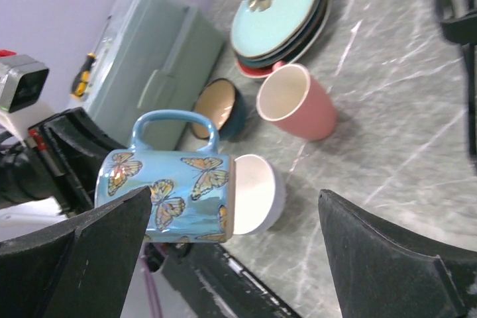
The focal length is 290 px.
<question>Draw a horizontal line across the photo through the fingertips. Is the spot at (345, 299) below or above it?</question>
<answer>Below</answer>
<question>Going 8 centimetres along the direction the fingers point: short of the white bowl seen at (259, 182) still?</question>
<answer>Yes</answer>
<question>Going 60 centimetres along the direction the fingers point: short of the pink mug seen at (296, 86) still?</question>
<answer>No</answer>
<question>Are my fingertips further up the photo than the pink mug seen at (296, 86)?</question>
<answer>No</answer>
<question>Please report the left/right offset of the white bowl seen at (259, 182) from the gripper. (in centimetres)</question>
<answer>2.8 centimetres to the right</answer>
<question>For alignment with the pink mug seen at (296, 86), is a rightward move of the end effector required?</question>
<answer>Yes</answer>
